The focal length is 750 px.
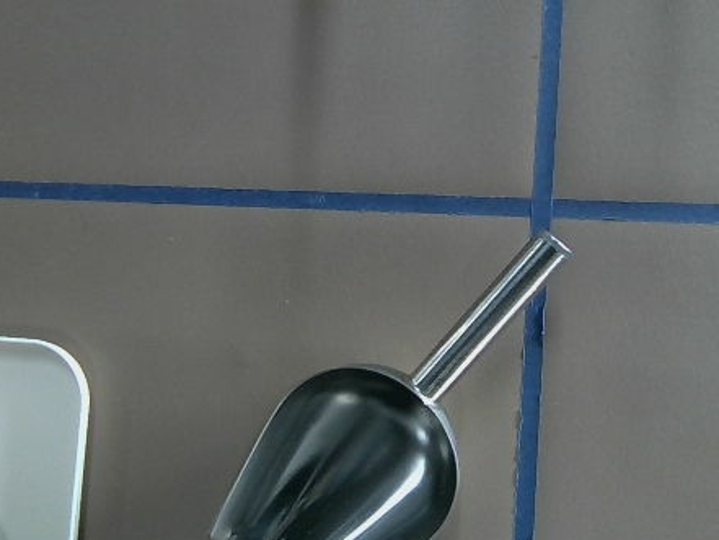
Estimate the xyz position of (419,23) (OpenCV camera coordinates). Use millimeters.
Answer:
(33, -134, 414)

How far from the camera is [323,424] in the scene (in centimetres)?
36.8

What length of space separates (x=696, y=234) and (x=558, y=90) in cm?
10.3

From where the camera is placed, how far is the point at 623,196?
38.9cm

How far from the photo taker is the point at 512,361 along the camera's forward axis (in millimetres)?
392

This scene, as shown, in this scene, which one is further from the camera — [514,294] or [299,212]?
[299,212]

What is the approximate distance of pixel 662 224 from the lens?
15.13 inches

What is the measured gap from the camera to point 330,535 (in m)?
0.37

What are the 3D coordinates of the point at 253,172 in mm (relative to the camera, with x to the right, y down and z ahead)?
(-59, -55, 425)

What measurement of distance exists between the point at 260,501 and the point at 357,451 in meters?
0.06

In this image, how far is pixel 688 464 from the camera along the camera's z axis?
374 mm

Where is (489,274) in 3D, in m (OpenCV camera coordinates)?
(0.069, 0.003, 0.398)

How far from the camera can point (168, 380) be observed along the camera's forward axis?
0.42 m

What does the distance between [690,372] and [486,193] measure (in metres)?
0.14

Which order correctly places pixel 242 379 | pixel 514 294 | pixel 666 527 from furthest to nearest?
pixel 242 379, pixel 666 527, pixel 514 294

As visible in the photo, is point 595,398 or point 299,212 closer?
point 595,398

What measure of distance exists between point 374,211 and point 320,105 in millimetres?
67

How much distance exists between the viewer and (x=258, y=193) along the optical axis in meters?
0.42

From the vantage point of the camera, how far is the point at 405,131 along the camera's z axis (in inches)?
16.19

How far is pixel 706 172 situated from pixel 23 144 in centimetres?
38.3

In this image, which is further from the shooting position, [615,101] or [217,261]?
[217,261]

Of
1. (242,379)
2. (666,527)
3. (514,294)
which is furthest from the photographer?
(242,379)

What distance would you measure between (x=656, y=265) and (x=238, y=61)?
25.3 cm
